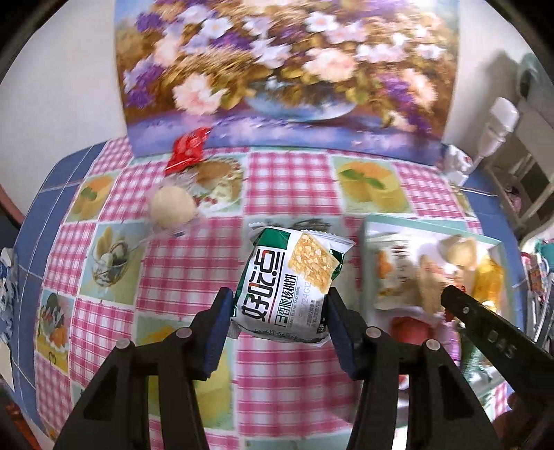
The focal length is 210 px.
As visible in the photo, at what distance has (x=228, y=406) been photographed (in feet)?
0.499

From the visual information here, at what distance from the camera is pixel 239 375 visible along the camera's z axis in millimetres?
170

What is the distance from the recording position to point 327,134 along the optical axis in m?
0.309

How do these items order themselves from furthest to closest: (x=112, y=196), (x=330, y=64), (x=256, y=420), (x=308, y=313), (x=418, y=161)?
(x=418, y=161)
(x=112, y=196)
(x=330, y=64)
(x=256, y=420)
(x=308, y=313)

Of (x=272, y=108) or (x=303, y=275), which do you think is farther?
(x=272, y=108)

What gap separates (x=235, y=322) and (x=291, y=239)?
0.191 feet

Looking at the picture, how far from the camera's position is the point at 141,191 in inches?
11.17

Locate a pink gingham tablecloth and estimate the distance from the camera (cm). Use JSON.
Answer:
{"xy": [287, 180], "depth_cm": 28.9}

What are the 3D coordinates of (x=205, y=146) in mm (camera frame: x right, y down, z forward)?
(-120, -154, 324)

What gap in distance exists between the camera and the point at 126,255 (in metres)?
0.229

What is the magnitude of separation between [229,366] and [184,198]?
186 millimetres

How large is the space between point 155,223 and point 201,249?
68 millimetres

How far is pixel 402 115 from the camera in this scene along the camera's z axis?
26.9 cm

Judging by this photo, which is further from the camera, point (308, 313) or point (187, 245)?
point (187, 245)

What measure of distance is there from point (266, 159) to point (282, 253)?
9.15 inches

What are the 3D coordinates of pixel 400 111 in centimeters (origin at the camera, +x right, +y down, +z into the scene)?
(20.7, -21.0, 26.4)

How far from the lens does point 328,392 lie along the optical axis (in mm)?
161

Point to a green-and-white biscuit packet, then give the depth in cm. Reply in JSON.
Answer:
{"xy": [289, 282], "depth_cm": 11.2}

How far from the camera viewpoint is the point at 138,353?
6.3cm
